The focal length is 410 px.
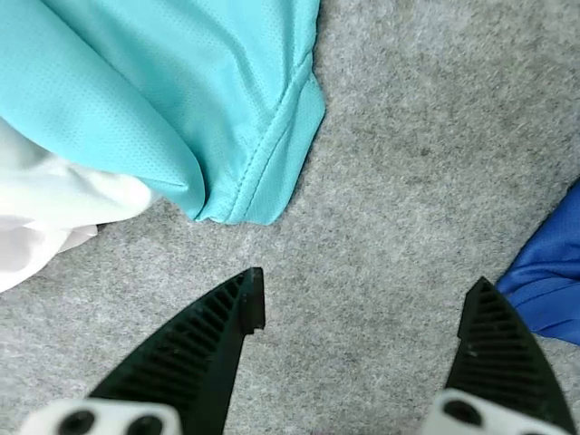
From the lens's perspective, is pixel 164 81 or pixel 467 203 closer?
pixel 164 81

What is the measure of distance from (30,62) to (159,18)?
46 mm

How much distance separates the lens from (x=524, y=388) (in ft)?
0.263

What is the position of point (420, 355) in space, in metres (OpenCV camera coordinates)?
(0.081, 0.083, 0.240)

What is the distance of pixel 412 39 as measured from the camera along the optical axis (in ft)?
0.557

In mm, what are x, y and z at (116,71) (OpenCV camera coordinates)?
(-60, -52, 151)

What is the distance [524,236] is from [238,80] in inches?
6.31

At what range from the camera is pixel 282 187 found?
17.8cm

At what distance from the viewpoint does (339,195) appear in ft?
0.648

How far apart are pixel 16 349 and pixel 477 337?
246 millimetres

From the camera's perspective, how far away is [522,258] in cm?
20.5

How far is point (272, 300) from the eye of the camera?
22.3 cm

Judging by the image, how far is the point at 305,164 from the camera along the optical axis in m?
0.190

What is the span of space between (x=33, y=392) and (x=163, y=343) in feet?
0.701

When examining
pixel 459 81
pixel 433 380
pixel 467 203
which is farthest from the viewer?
pixel 433 380

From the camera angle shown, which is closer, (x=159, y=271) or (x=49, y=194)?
(x=49, y=194)

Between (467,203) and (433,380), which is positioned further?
(433,380)

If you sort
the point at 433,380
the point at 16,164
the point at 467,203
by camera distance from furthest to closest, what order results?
the point at 433,380
the point at 467,203
the point at 16,164

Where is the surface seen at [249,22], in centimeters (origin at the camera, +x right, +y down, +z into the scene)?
(-1.1, -6.8, 14.8)

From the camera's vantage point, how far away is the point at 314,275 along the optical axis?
21.7 centimetres

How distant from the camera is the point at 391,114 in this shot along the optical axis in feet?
0.596

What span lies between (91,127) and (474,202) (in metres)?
0.171

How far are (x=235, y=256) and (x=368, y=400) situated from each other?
0.127 meters
